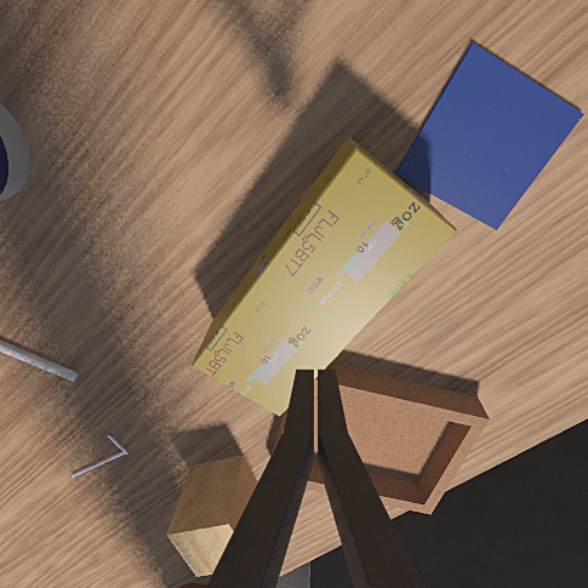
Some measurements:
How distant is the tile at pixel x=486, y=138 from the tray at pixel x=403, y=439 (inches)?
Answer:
7.4 inches
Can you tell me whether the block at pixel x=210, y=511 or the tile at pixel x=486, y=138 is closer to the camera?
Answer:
The tile
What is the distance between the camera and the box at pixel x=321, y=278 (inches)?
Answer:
6.8 inches
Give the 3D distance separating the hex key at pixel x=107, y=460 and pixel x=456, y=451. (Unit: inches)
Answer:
9.4 inches
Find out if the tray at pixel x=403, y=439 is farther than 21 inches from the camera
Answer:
Nope
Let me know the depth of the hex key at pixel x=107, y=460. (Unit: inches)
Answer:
11.4 inches
